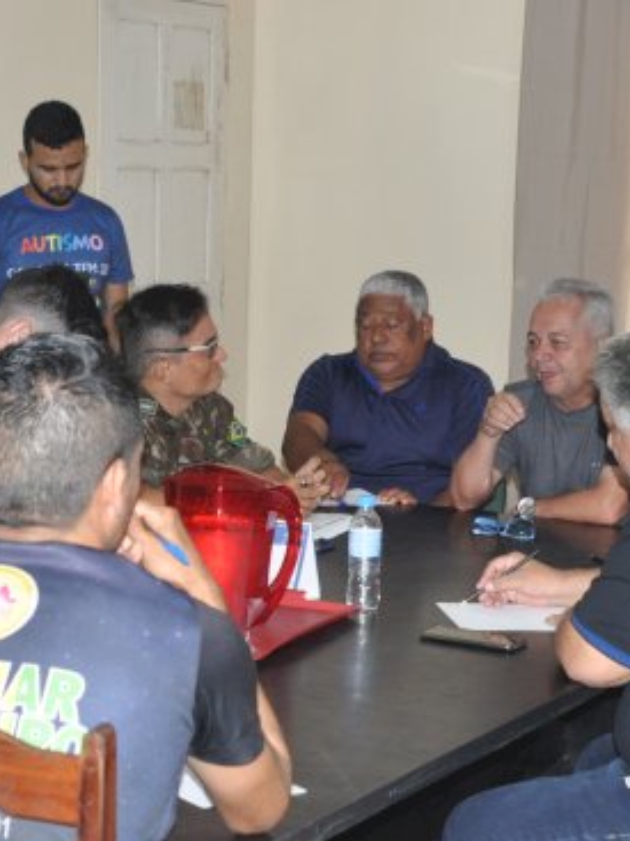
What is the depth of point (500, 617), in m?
2.992
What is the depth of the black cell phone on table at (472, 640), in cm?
283.2
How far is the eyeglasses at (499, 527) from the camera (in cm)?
378.9
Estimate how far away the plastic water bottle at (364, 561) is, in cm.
307.6
